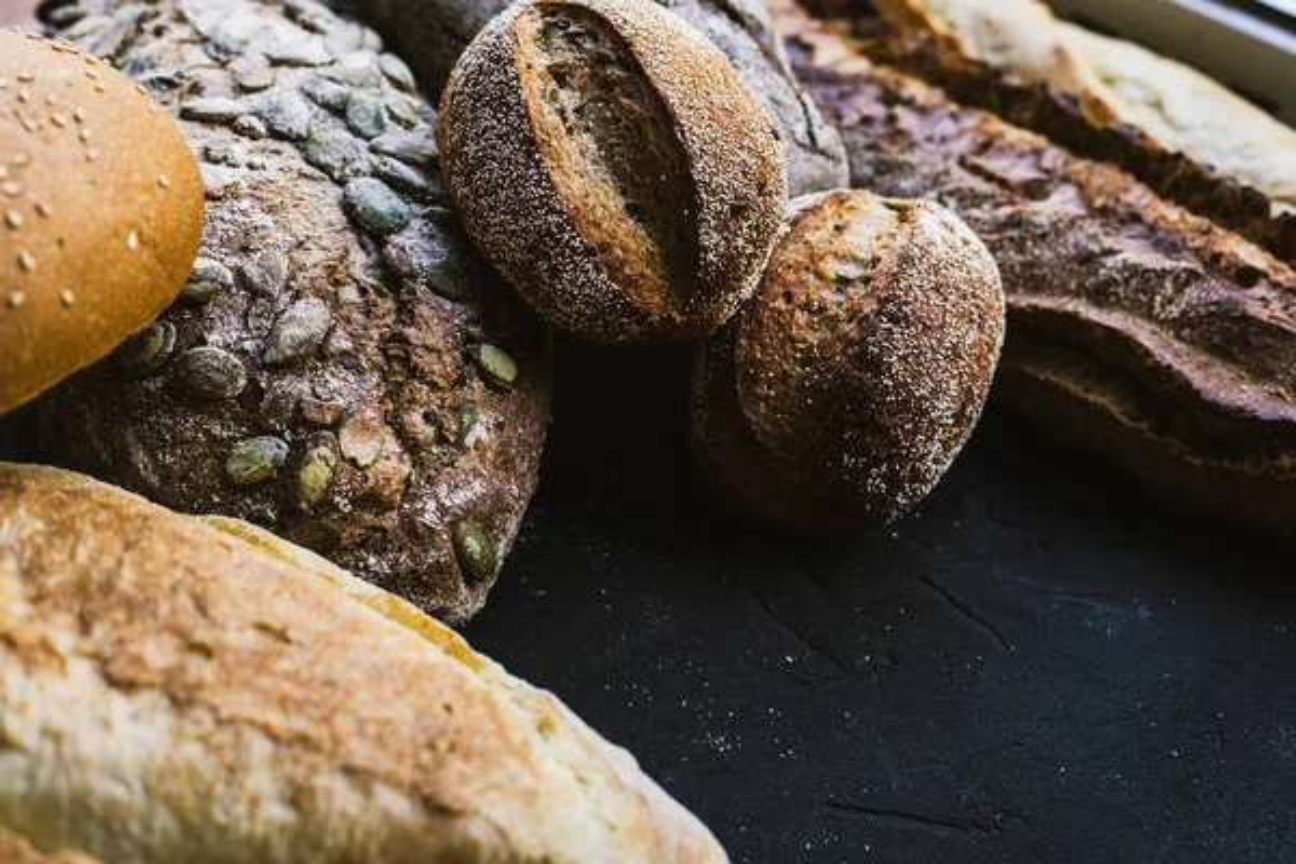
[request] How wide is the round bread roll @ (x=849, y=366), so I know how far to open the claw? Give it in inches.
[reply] 2.5 inches
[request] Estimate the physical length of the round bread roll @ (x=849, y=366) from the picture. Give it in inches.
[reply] 3.5 inches
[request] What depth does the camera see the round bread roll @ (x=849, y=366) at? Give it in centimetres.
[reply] 49.2 centimetres
